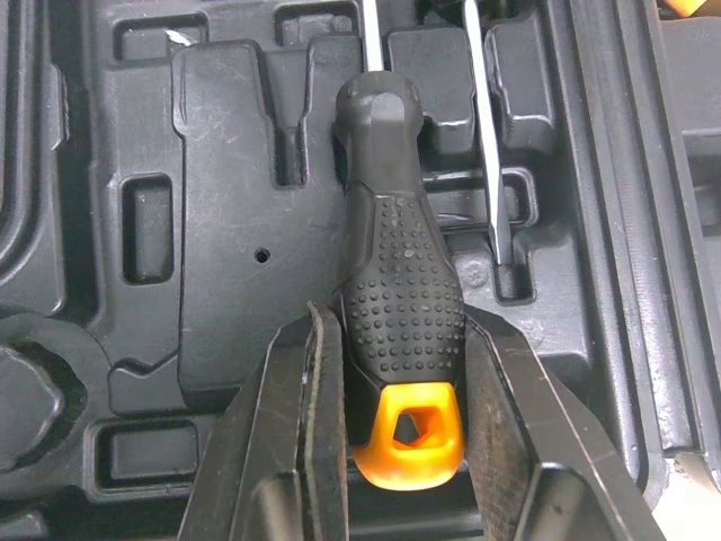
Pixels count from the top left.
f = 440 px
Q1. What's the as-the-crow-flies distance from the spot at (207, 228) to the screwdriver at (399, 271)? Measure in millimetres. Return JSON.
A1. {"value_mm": 56}

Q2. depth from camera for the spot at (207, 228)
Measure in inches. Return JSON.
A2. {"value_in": 4.4}

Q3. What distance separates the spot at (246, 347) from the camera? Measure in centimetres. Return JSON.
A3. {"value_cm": 10.7}

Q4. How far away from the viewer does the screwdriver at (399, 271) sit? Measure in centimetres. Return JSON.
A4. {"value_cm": 8.0}

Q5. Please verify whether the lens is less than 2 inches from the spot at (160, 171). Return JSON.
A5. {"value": false}

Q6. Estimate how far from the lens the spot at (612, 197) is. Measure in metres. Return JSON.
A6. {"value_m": 0.104}

